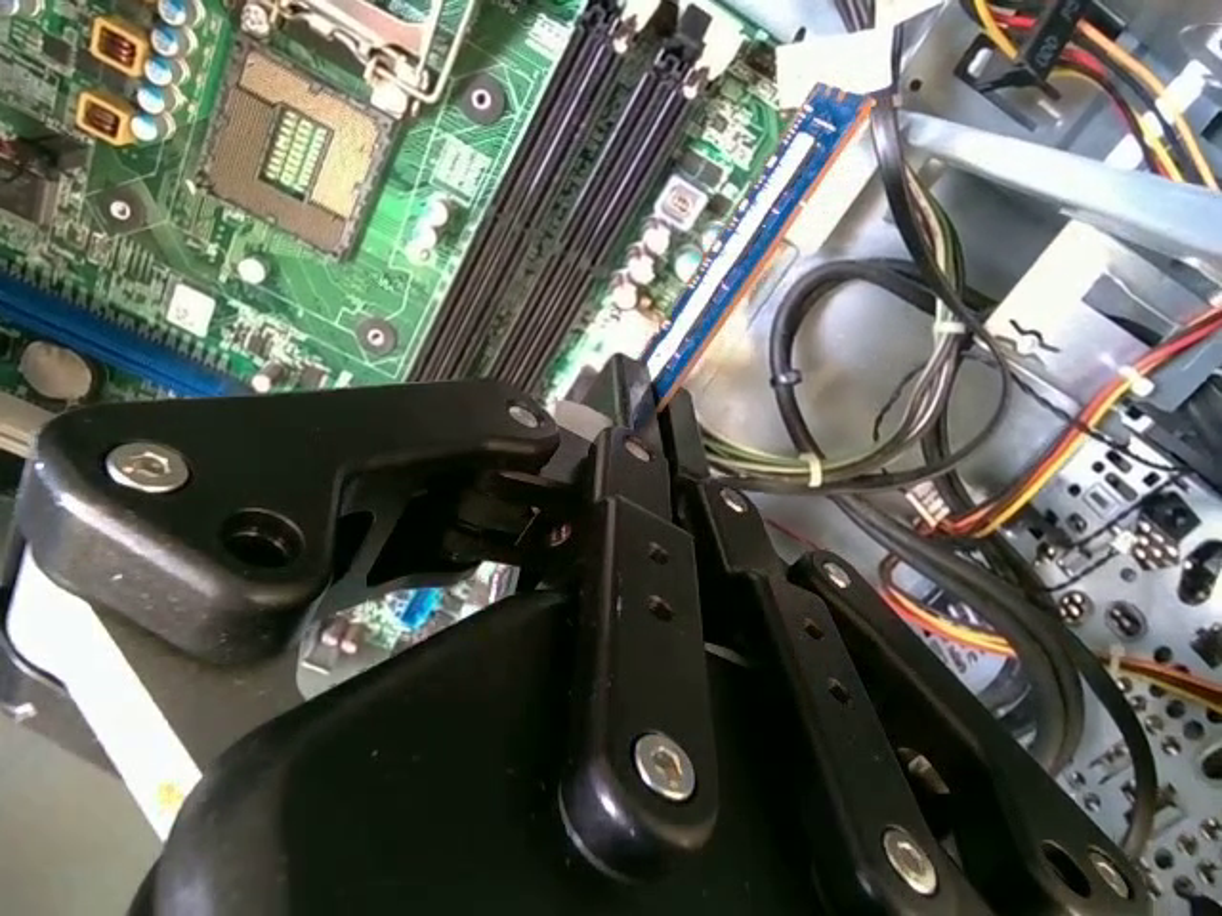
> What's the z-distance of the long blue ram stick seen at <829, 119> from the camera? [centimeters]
roughly 13.9cm
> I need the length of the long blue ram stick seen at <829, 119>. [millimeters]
roughly 64mm
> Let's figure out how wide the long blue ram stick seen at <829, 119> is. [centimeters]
roughly 1.1cm
